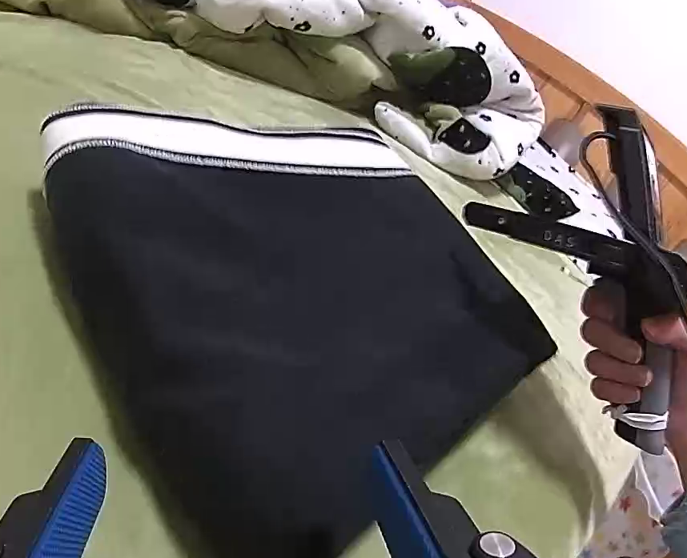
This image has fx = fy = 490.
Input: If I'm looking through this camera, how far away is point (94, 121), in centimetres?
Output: 26.2 centimetres.
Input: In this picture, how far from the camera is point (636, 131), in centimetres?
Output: The camera is 26.6 centimetres from point (636, 131).
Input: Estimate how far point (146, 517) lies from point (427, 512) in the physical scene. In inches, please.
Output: ~5.2 inches
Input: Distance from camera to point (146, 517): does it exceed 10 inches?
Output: No.
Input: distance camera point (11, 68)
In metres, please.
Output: I'd estimate 0.399 metres.
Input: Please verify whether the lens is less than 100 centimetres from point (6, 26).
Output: Yes.
